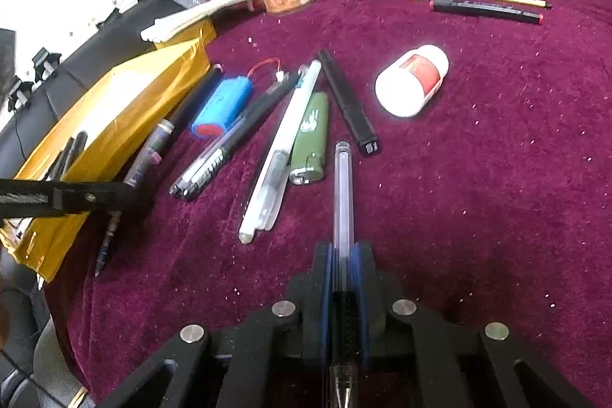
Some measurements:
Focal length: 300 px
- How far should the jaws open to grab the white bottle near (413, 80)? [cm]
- 3.4 centimetres or so.
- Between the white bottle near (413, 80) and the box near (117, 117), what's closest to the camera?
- It's the white bottle.
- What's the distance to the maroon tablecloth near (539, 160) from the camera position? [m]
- 0.149 metres, roughly.
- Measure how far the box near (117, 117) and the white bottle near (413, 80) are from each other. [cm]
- Around 24.9 centimetres.
